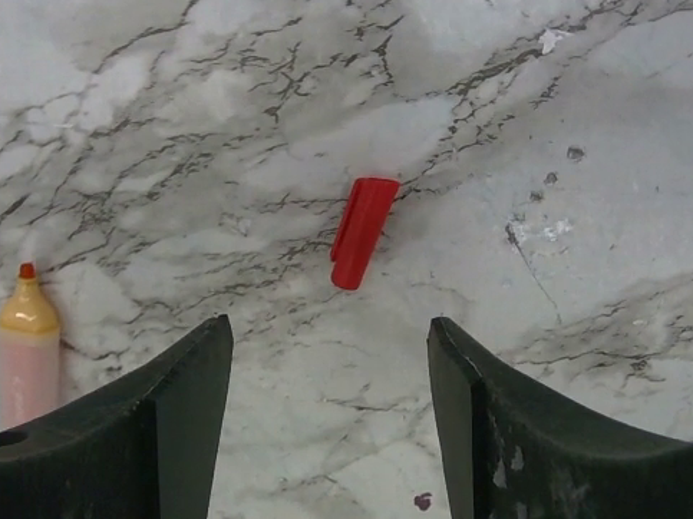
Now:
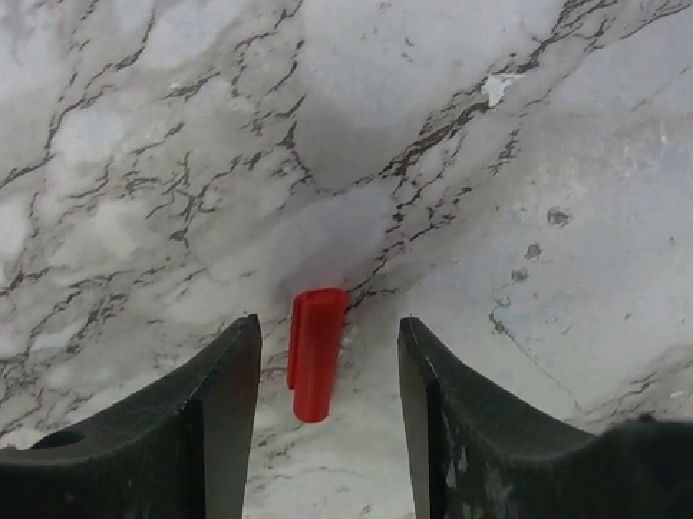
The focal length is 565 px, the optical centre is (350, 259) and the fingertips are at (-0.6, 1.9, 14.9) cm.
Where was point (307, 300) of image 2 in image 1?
[364, 186]
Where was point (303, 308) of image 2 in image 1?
[359, 193]
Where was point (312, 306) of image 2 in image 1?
[369, 188]
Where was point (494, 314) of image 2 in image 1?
[509, 226]
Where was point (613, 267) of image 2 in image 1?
[609, 203]
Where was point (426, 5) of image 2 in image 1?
out of view
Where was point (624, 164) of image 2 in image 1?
[633, 120]
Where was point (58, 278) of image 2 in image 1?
[158, 129]
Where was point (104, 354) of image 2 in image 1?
[178, 205]
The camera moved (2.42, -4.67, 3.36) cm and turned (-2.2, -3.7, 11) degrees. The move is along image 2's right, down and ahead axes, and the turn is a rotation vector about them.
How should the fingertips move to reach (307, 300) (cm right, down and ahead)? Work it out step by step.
In image 1: (364, 186)
Lens distortion: small
Corrected for the turn = (364, 186) rotated by (2.2, 3.7, -11) degrees = (384, 159)
Shift in y = 159 - 300 = -141 px
Pixels from centre = 159 - 259 = -100 px
Depth = (focal length * move down - pixels from centre * move ahead) / shift = (565 * (-4.67) - (-100) * 3.36) / (-141) = (-2638.55 - (-336)) / (-141) = -2302.55 / (-141) = 16.3 cm
Right of the camera = (x - centre x) * depth / focal length = (307 - 350) * 16.3 / 565 = -1.2 cm
Down from the camera = (y - centre y) * depth / focal length = (300 - 259) * 16.3 / 565 = 1.2 cm
Offset = (right, down, depth) - fingertips = (-1.2, 1.2, 16.3) - (-0.6, 1.9, 14.9) = (-0.6, -0.7, 1.4) cm
Between the fingers? maybe
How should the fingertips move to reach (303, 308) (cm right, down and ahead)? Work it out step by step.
In image 1: (359, 193)
Lens distortion: small
Corrected for the turn = (359, 193) rotated by (2.2, 3.7, -11) degrees = (381, 167)
Shift in y = 167 - 308 = -141 px
Pixels from centre = 167 - 259 = -92 px
Depth = (focal length * move down - pixels from centre * move ahead) / shift = (565 * (-4.67) - (-92) * 3.36) / (-141) = (-2638.55 - (-309.12)) / (-141) = -2329.43 / (-141) = 16.5 cm
Right of the camera = (x - centre x) * depth / focal length = (303 - 350) * 16.5 / 565 = -1.4 cm
Down from the camera = (y - centre y) * depth / focal length = (308 - 259) * 16.5 / 565 = 1.4 cm
Offset = (right, down, depth) - fingertips = (-1.4, 1.4, 16.5) - (-0.6, 1.9, 14.9) = (-0.8, -0.5, 1.6) cm
Between the fingers? maybe
